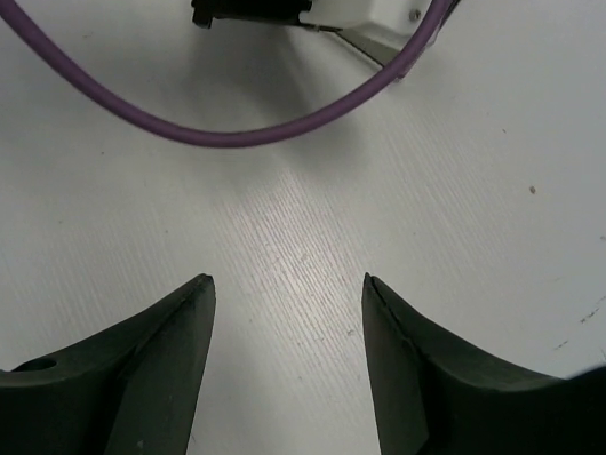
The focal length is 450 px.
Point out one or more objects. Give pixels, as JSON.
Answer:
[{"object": "purple cable", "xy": [225, 138]}]

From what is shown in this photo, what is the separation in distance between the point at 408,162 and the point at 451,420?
0.32 meters

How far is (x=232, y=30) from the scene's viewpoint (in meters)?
0.36

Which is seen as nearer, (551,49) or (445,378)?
(445,378)

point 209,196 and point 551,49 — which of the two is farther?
point 551,49

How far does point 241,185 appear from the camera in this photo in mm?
337

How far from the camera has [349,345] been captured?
0.32 metres

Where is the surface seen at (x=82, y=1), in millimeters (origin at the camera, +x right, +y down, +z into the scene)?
(-170, -175, 348)

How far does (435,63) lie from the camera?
386 mm

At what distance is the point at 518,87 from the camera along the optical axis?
0.39 metres

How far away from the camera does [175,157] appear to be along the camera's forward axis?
334 mm

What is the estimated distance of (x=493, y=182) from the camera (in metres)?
0.37

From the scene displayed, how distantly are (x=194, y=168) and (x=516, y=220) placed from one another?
26.1 cm

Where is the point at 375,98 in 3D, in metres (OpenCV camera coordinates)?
(0.060, -0.106, 0.370)

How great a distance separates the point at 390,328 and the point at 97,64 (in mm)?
330

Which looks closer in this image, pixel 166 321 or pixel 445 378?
pixel 445 378

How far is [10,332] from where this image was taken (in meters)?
0.29

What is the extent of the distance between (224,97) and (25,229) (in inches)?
6.71
